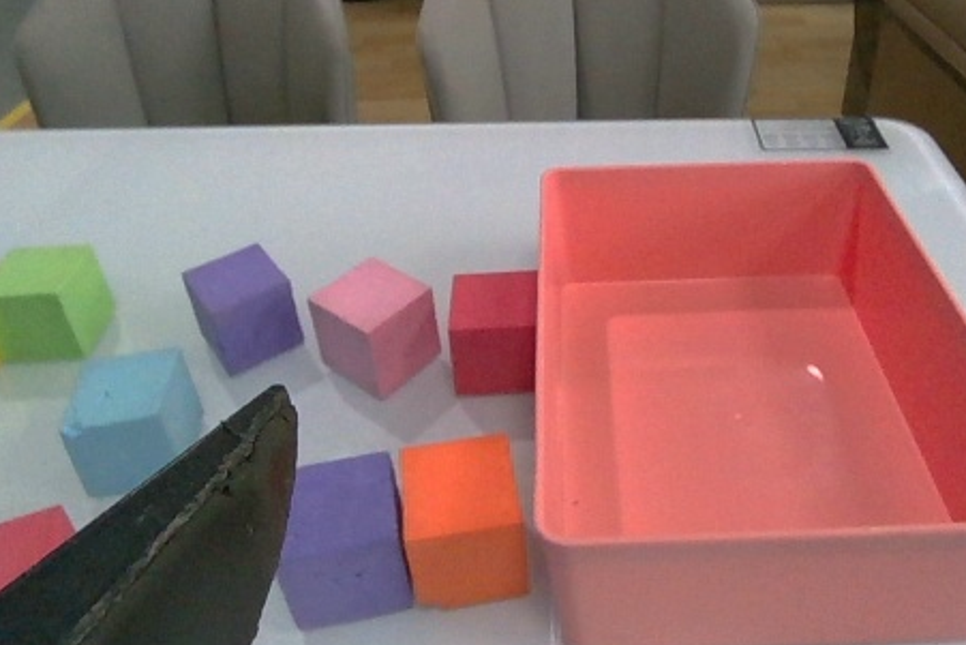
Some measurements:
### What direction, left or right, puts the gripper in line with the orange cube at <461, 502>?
left

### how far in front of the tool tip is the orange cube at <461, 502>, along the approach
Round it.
approx. 23 cm

